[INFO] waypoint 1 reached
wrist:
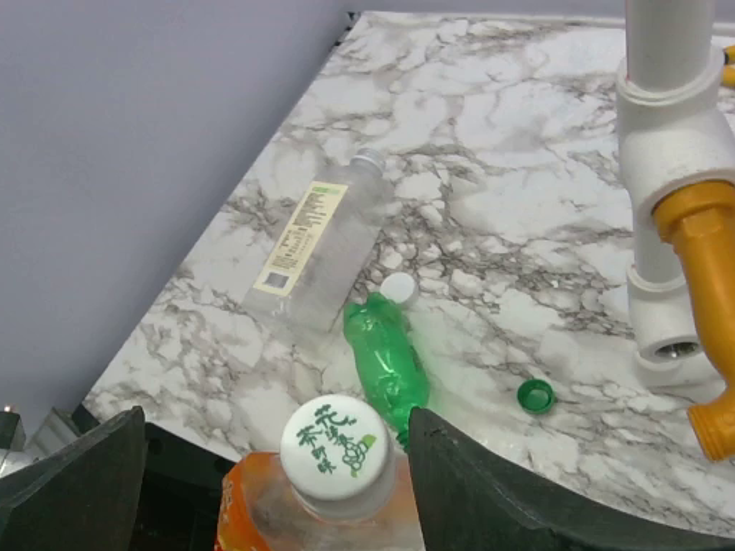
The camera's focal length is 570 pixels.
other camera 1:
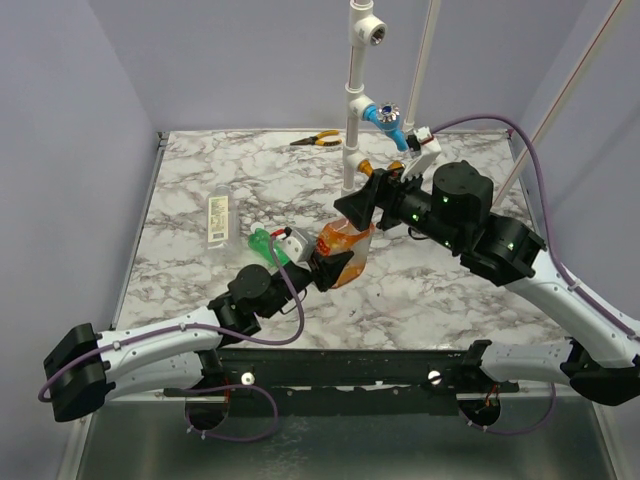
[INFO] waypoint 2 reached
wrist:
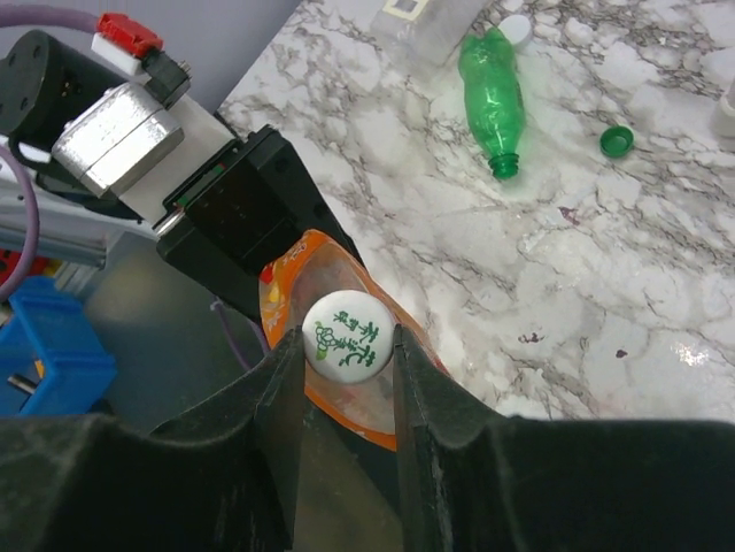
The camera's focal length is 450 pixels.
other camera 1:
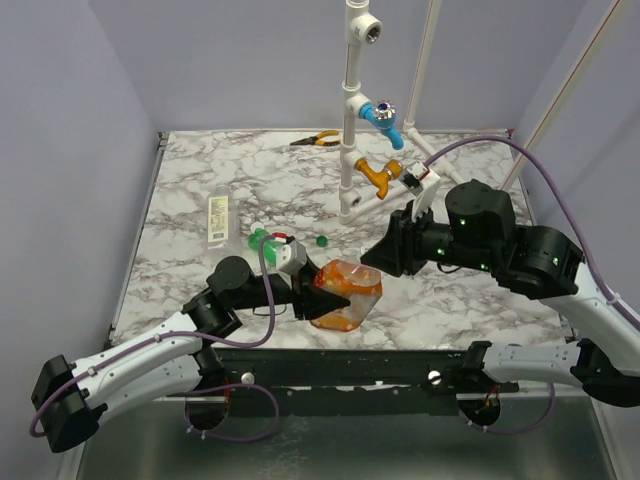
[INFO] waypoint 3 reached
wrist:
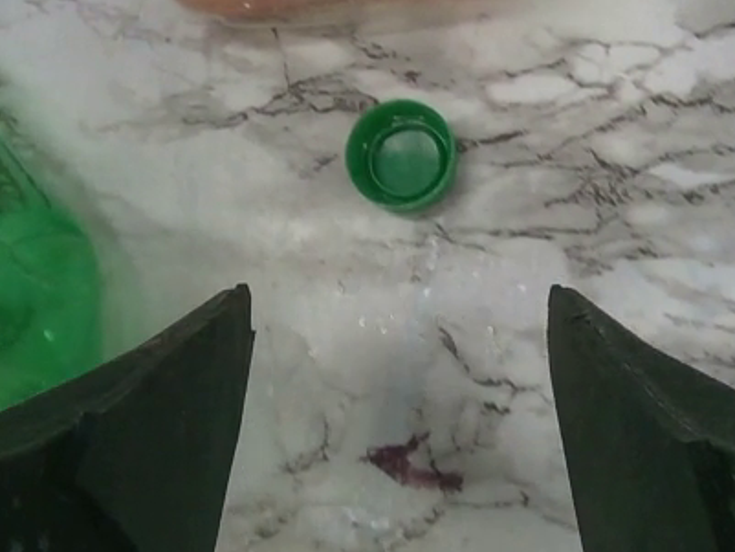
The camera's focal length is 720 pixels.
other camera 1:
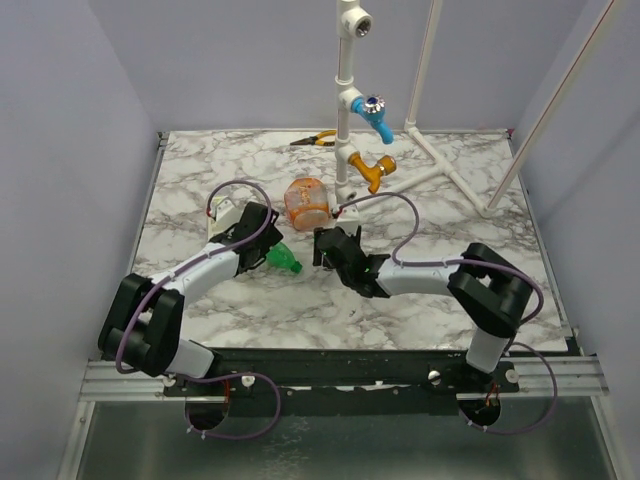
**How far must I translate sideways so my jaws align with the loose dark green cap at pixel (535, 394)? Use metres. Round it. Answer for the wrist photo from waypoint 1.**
right 0.21

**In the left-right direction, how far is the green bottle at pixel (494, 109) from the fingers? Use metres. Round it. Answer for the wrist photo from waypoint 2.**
right 0.14

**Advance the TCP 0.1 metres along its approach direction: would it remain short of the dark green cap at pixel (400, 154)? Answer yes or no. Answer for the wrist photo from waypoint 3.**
no

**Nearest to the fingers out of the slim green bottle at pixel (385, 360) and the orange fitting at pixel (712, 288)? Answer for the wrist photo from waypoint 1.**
orange fitting

